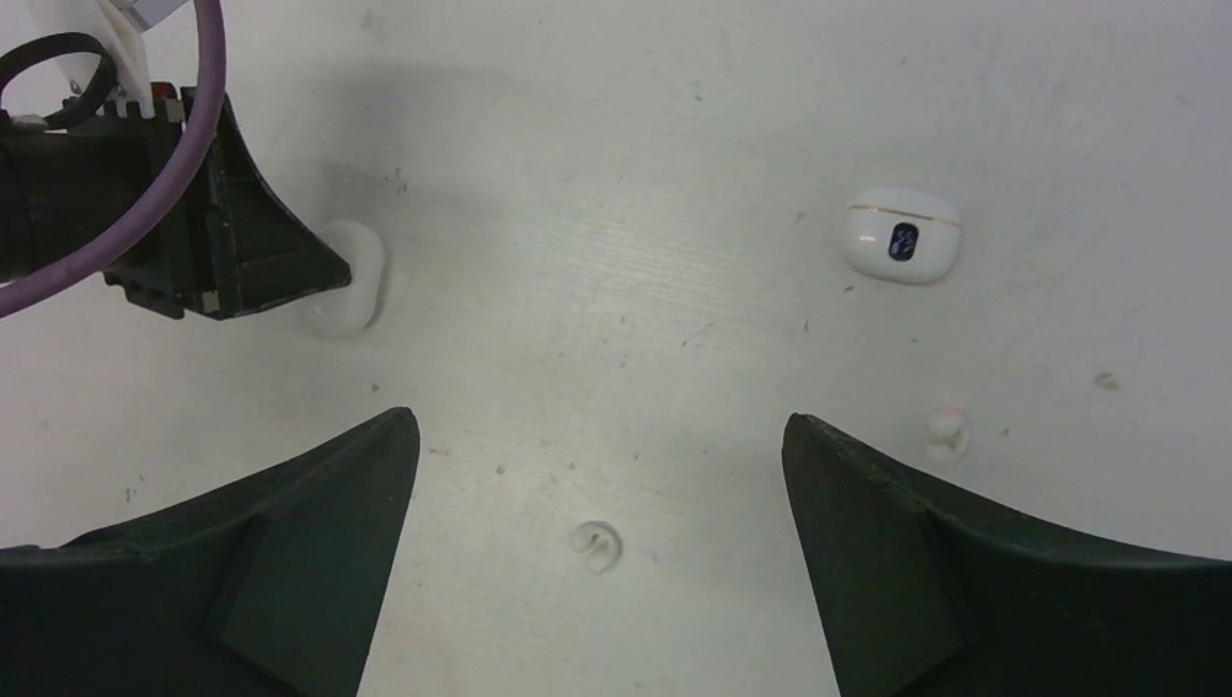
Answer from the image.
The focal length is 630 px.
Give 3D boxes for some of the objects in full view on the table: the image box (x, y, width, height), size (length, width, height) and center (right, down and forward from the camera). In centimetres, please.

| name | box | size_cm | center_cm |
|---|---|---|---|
| white oval object | [843, 187, 119, 98] | [5.3, 4.4, 2.2] | [14.3, -5.6, 31.9] |

